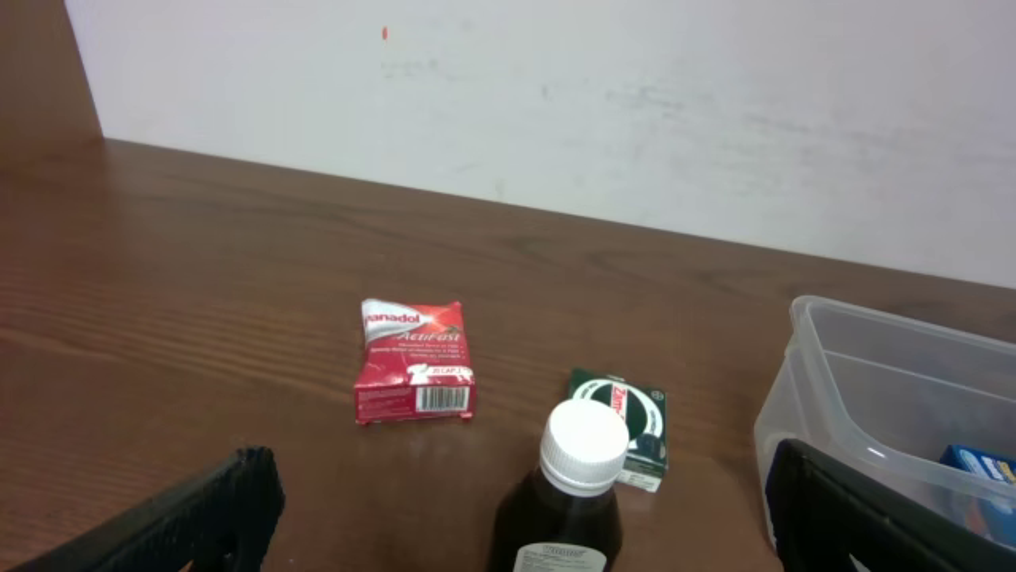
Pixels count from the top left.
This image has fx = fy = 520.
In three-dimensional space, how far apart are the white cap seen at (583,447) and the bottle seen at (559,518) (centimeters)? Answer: roughly 3 cm
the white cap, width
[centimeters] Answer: 3 cm
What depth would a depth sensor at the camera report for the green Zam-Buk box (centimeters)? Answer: Maybe 32 cm.
